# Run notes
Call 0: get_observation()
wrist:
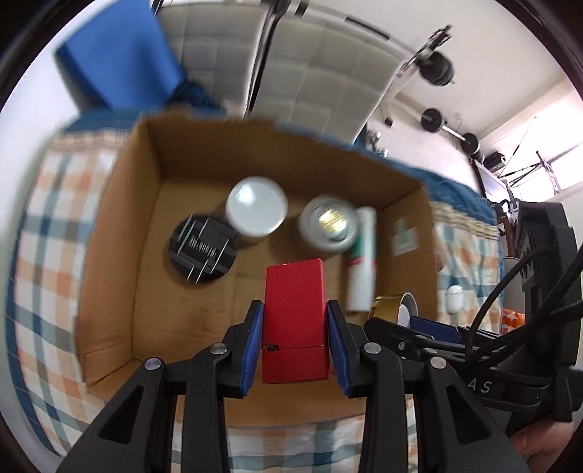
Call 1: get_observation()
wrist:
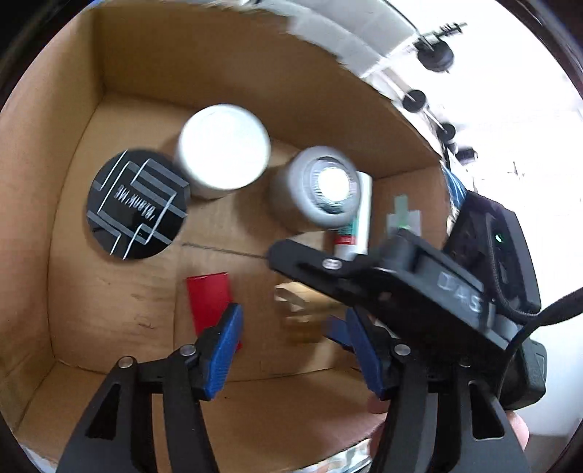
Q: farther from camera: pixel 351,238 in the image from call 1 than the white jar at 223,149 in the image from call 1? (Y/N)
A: Y
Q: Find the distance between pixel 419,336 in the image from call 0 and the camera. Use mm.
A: 118 millimeters
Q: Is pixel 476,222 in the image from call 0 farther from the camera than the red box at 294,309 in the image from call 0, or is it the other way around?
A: Pixel 476,222 in the image from call 0
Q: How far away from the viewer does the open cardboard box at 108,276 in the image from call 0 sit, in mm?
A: 136 millimeters
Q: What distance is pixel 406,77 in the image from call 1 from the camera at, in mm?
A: 1573 millimeters
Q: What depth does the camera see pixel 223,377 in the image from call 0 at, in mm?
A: 63 millimeters
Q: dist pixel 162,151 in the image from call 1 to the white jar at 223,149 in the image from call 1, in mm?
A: 57 millimeters
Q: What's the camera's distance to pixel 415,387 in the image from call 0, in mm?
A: 59 millimeters
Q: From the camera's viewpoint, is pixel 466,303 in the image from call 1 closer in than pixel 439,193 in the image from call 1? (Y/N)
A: Y
